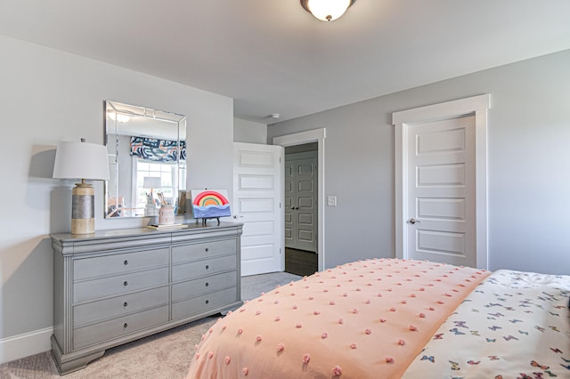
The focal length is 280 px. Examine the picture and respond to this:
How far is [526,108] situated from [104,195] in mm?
3758

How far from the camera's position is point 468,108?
2742mm

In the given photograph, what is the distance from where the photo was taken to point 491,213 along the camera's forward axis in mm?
2654

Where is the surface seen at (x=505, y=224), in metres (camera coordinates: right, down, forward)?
(1.99, 0.32, 2.58)

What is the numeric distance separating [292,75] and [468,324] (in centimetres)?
249

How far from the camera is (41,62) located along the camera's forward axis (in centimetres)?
223

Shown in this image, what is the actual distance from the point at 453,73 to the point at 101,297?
11.8 feet

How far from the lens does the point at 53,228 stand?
2.26m

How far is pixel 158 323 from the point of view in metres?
2.35

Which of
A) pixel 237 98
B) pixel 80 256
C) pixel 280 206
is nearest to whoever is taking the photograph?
pixel 80 256

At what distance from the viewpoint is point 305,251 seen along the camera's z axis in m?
6.13

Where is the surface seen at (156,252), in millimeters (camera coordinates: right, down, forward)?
(-1064, 519, 2354)

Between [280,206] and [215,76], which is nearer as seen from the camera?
[215,76]

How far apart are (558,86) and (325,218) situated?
266 cm

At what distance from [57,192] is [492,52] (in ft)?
12.2

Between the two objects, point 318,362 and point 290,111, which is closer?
point 318,362

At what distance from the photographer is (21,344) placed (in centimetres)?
211

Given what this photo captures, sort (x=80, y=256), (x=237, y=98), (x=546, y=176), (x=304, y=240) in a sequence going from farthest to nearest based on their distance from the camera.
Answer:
1. (x=304, y=240)
2. (x=237, y=98)
3. (x=546, y=176)
4. (x=80, y=256)

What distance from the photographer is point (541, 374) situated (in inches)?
27.4

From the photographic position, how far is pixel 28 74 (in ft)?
7.15

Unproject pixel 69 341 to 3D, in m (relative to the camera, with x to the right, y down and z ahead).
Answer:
(-1.47, 1.04, 1.95)

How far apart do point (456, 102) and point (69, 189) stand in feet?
11.8

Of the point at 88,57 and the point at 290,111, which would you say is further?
the point at 290,111
